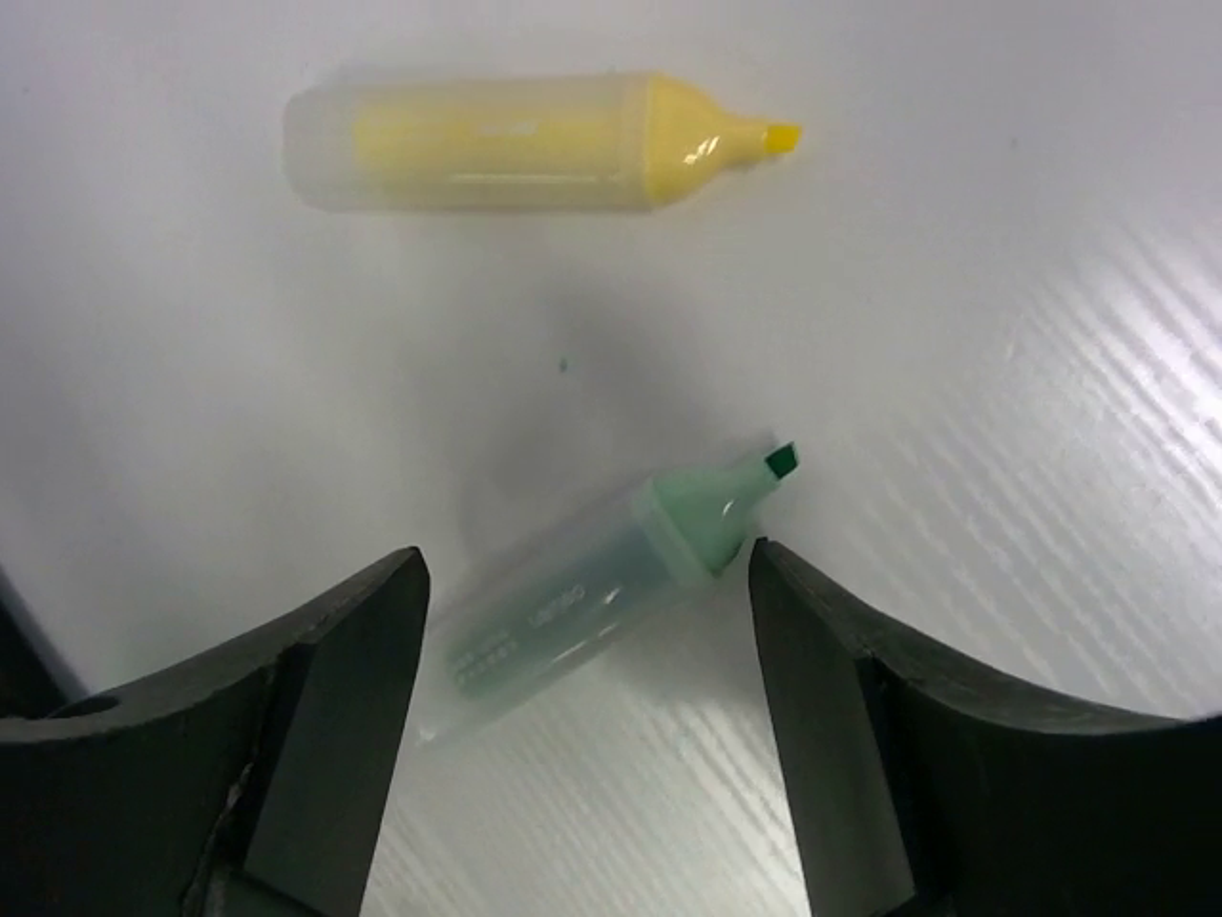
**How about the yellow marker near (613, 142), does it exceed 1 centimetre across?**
Yep.

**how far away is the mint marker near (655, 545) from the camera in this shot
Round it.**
I'd estimate 15 centimetres.

